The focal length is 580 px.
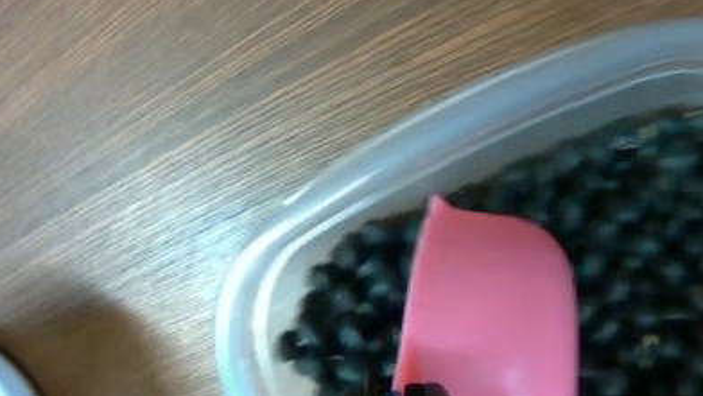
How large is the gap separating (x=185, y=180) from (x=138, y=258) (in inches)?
1.79

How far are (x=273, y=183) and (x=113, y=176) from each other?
85 millimetres

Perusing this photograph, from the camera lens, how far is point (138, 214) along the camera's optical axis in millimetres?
265

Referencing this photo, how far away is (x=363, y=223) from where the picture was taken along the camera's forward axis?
158 millimetres

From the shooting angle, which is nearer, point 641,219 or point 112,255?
point 641,219

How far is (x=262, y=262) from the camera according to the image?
15.2cm

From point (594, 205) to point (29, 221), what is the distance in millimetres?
267

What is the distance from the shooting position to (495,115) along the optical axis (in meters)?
0.121

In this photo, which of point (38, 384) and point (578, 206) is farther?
point (38, 384)

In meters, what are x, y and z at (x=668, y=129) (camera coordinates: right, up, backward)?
(0.080, 0.017, -0.141)

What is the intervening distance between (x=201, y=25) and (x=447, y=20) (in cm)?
10.4

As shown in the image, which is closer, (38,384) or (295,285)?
(295,285)

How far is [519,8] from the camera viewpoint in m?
0.185

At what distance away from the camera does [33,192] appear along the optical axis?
11.62 inches

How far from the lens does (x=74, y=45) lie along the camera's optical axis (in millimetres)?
274

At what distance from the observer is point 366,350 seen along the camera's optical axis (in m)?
0.163

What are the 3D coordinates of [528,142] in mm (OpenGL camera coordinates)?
(50, 16, -160)

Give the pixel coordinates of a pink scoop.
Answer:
[492, 352]

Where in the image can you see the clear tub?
[637, 65]
